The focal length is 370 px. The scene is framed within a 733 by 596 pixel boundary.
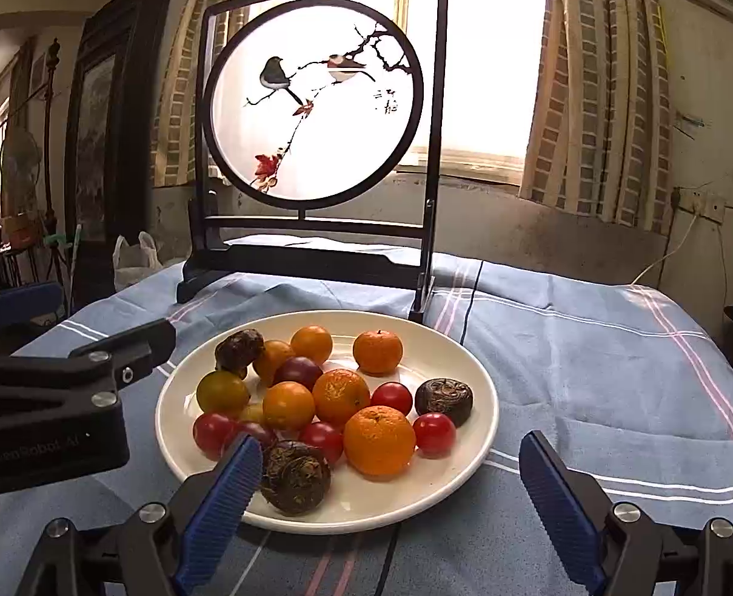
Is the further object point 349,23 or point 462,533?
point 349,23

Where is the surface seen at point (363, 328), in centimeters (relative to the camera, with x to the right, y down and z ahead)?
(-0.3, 3.0, 37.5)

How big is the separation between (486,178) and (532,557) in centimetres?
103.6

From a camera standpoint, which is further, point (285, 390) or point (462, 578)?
point (285, 390)

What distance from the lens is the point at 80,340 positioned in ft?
1.201

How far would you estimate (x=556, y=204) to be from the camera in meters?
0.862

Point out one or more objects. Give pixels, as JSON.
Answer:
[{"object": "white plate", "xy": [469, 449]}, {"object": "thin black cable", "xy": [378, 592]}]

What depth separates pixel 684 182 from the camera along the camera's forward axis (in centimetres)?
78.5

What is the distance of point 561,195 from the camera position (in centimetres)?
83.8

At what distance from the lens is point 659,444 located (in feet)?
0.753

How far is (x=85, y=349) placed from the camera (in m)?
0.096

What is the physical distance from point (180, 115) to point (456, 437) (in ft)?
4.279

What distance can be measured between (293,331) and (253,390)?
8.9cm

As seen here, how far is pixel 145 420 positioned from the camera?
0.260 metres

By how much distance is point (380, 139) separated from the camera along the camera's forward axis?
435 mm

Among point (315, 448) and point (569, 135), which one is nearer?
point (315, 448)

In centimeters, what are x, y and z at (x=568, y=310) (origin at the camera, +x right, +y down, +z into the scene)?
(29.3, 1.3, 48.8)

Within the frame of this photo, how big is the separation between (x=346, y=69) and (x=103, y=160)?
55.93 inches
